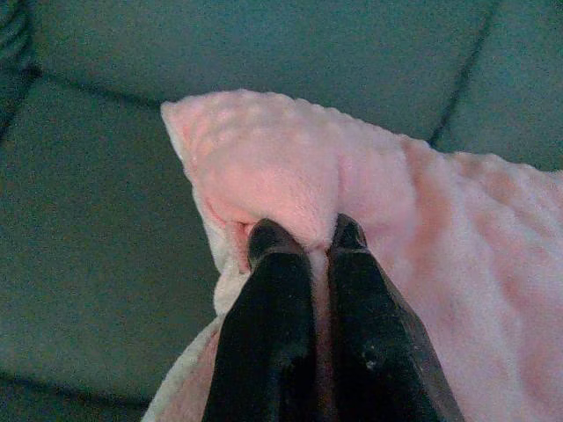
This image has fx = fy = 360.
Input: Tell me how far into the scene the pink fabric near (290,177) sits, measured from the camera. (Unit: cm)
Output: 10.1 centimeters
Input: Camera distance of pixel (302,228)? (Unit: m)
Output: 0.088 meters
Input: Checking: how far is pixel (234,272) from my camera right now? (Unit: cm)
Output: 9.9 centimeters
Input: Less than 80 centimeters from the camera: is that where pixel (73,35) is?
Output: yep
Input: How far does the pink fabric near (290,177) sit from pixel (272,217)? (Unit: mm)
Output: 14 millimeters
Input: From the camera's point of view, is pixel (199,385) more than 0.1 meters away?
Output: nope
